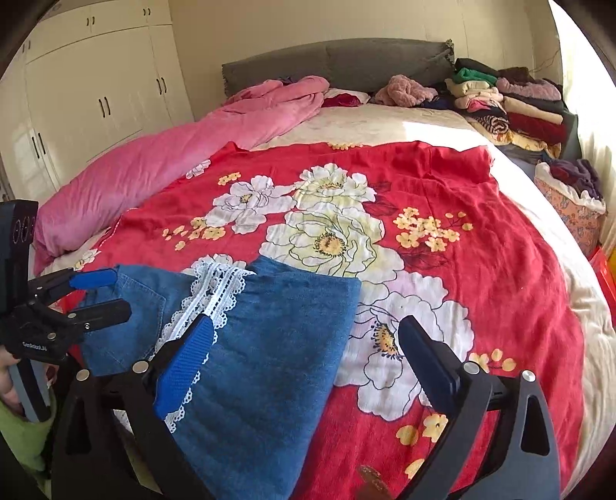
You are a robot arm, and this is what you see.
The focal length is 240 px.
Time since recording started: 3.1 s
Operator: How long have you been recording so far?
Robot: 3.1 seconds
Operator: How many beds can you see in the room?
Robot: There is one bed.
Operator: Would you say pixel column 447, row 90 lies more than 60 cm from where the camera is?
Robot: Yes.
Operator: Find the depth of the grey headboard near column 347, row 62. (Unit: cm)
Robot: 145.1
Operator: Please estimate how far the pink duvet near column 162, row 154 lies from the grey headboard near column 347, row 62. (Unit: cm)
Robot: 173.8
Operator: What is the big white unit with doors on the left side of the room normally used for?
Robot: Storing clothes
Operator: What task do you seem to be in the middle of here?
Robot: Folding clothes
